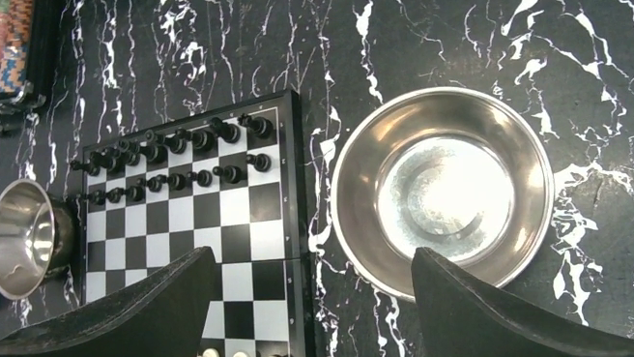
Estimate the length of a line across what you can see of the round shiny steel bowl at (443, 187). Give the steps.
Real span ≈ 13.8 cm
Opposite edges: (331, 208), (552, 173)
Span in the image = √((552 − 331)² + (208 − 173)²) = 224 px
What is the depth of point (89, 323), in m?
0.080
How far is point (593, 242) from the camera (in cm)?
25.4
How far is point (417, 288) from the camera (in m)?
0.142
